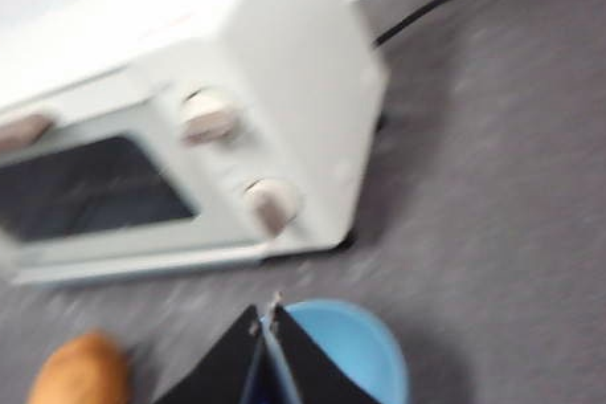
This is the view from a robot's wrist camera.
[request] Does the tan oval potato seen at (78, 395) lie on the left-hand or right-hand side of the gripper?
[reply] left
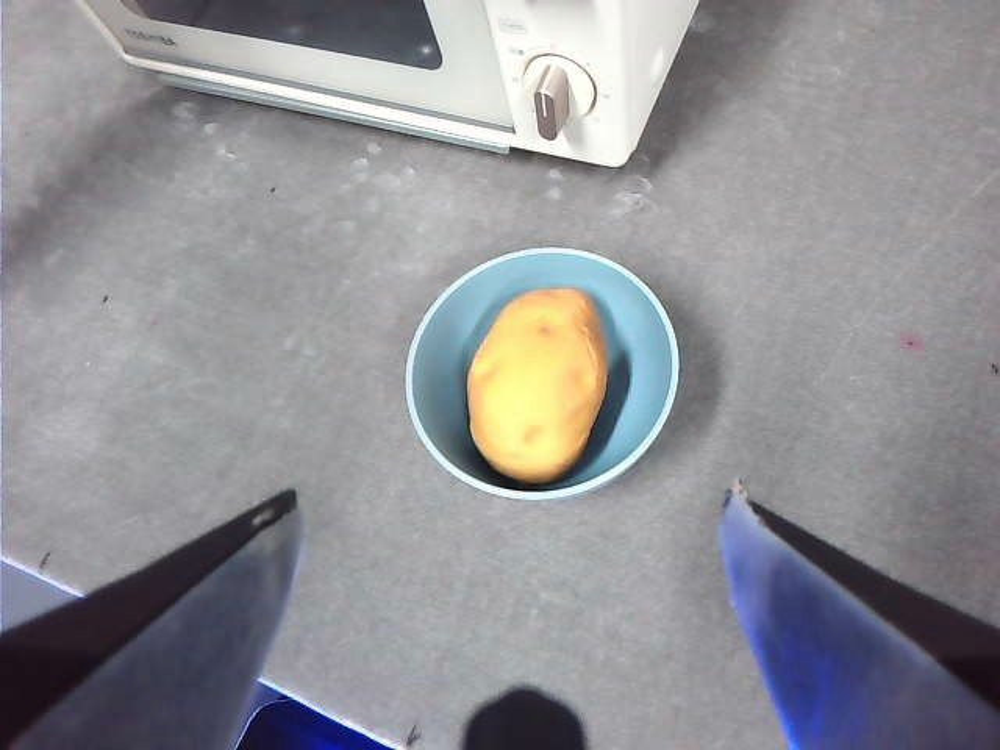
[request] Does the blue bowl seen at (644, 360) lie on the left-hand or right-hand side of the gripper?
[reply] right
